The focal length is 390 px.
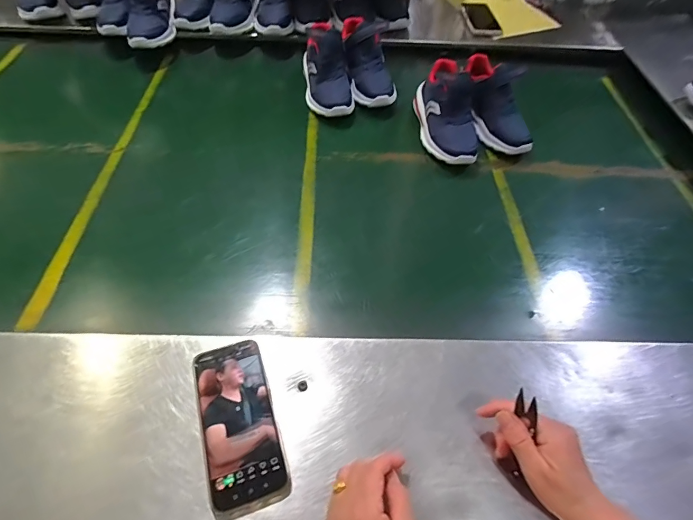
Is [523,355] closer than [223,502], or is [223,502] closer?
[223,502]

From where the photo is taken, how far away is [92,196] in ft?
2.04

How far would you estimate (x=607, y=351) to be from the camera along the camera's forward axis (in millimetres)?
471

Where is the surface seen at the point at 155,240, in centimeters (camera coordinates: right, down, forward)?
(-28.8, -2.9, 58.0)

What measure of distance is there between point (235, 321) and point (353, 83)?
0.54 m

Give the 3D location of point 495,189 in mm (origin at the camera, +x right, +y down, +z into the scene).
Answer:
(260, -124, 675)

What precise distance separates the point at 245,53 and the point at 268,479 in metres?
0.90

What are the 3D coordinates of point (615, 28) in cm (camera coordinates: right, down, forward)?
(68.1, -58.7, 97.1)

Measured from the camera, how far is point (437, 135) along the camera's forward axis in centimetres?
70.3

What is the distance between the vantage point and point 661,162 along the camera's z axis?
2.343ft

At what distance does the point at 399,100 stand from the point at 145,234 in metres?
0.73

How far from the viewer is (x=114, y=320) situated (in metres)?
0.50

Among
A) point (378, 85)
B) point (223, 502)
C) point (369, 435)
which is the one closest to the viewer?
point (223, 502)

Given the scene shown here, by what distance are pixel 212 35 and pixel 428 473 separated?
94.2cm

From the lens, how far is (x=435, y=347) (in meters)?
0.47

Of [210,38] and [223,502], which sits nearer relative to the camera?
[223,502]

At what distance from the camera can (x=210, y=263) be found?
56.9cm

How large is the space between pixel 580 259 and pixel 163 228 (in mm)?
648

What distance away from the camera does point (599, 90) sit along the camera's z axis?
91.0cm

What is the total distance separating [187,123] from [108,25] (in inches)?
10.02

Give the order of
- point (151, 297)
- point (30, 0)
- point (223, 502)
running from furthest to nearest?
1. point (30, 0)
2. point (151, 297)
3. point (223, 502)

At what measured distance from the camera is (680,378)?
0.46 metres

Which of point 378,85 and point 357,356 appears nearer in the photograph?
point 357,356
